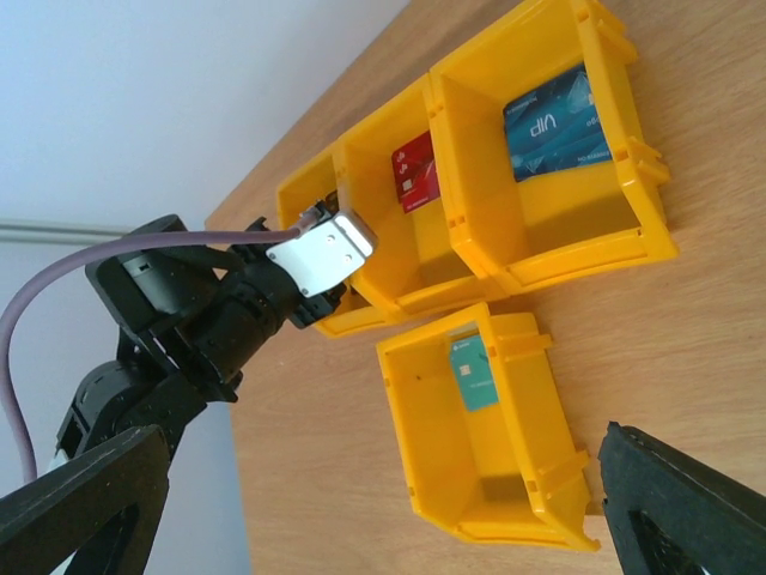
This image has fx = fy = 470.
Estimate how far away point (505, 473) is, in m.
0.400
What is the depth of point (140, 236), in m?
0.295
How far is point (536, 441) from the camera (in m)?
0.315
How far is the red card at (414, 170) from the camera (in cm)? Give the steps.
Physical span ≈ 6.5 cm
Opposite edges: (410, 142), (420, 207)
Span in the image = √((420 − 410)² + (207 − 142)²) = 66 px
Depth = focal length × physical span ÷ span in the image = 470 × 6.5 ÷ 66 = 46.3 cm
